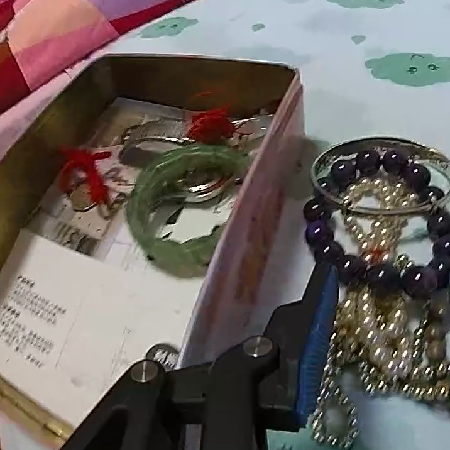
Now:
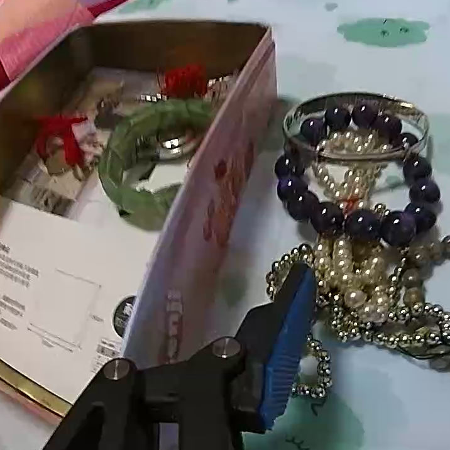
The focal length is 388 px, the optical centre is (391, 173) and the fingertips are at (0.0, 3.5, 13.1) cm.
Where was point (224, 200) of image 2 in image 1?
[254, 254]
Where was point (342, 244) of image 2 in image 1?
[367, 297]
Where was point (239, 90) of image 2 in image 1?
[269, 140]
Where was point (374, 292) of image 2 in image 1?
[399, 344]
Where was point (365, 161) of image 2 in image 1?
[392, 215]
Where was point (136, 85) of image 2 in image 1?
[162, 123]
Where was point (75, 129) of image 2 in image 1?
[99, 164]
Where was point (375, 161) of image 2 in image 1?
[401, 215]
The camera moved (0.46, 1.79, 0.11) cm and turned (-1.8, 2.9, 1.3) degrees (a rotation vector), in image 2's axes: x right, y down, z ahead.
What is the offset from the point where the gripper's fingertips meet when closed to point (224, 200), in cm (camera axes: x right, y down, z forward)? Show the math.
Match in image 1: (254, 254)
Lens distortion: too large to triangulate
Depth ≈ 13.9 cm
Right of the camera ≈ -6.4 cm
Down from the camera ≈ 1.0 cm
Offset = (right, down, depth) − fingertips = (-6.4, 1.0, 13.9) − (0.0, 3.5, 13.1) = (-6.4, -2.5, 0.8) cm
Would closing now pinch that exact spot? no
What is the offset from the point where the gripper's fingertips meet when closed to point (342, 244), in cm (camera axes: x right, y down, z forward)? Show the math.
Match in image 1: (367, 297)
Lens distortion: too large to triangulate
Depth ≈ 13.9 cm
Right of the camera = (x − centre x) × depth ÷ focal length = (342 − 391) × 13.9 ÷ 388 = -1.8 cm
Down from the camera = (y − centre y) × depth ÷ focal length = (244 − 173) × 13.9 ÷ 388 = 2.5 cm
Offset = (right, down, depth) − fingertips = (-1.8, 2.5, 13.9) − (0.0, 3.5, 13.1) = (-1.8, -1.0, 0.8) cm
Would closing now pinch that exact spot? maybe
